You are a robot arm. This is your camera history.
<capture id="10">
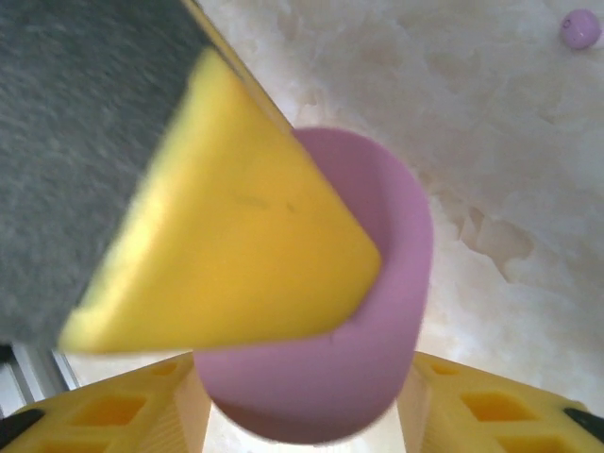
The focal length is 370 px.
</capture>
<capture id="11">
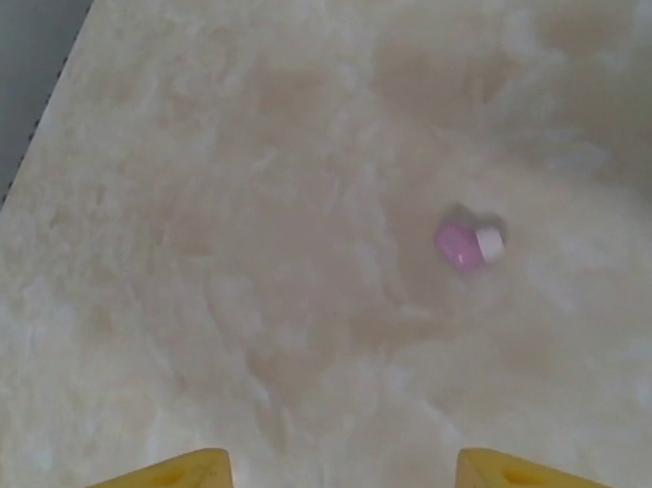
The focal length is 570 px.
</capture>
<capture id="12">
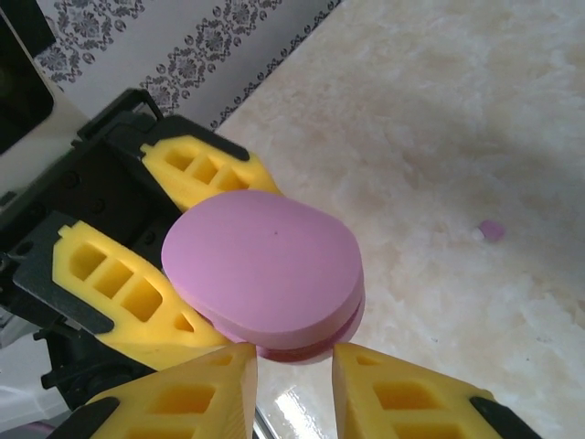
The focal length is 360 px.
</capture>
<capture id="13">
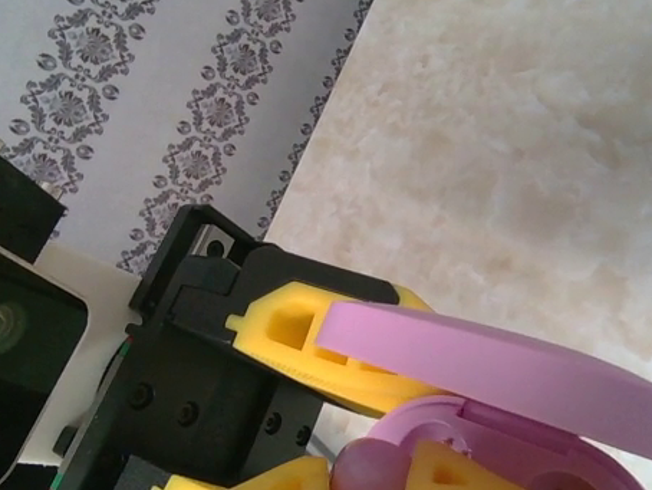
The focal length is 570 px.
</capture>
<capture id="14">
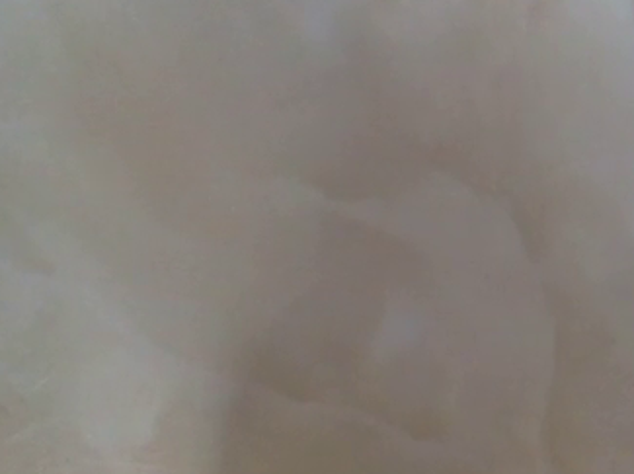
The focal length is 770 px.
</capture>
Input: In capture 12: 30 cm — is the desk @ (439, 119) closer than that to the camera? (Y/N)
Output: N
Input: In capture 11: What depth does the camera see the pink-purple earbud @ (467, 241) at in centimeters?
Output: About 21.5 cm.
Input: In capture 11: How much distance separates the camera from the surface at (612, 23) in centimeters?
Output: Close to 21.4 cm.
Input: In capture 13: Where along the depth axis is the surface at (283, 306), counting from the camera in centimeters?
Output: Maybe 13.0 cm.
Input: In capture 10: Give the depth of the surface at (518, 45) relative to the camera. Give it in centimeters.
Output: The surface at (518, 45) sits about 22.4 cm away.
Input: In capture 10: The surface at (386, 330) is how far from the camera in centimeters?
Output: 6.5 cm.
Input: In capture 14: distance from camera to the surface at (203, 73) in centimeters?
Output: Approximately 9.0 cm.
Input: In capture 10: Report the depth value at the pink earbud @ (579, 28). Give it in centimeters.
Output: 20.4 cm from the camera.
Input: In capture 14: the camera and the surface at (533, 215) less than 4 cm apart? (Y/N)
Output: N
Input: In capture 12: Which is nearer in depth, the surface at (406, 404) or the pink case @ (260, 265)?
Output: The surface at (406, 404) is closest.
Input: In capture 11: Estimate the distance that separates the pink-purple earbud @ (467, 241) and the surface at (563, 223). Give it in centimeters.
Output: My estimate is 3.6 cm.
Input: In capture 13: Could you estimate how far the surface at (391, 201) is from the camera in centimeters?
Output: 48.8 cm, roughly.
